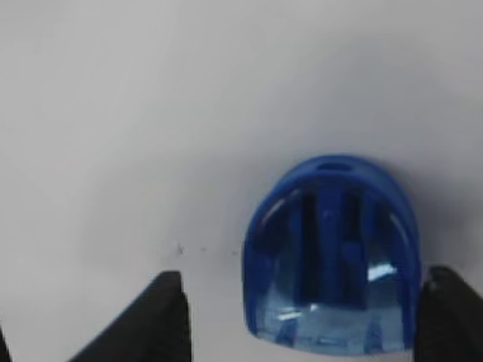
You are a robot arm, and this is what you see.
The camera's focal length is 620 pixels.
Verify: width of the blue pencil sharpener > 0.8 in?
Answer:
Yes.
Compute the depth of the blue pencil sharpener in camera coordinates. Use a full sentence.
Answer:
The distance between the camera and the blue pencil sharpener comes out to 5.0 in.
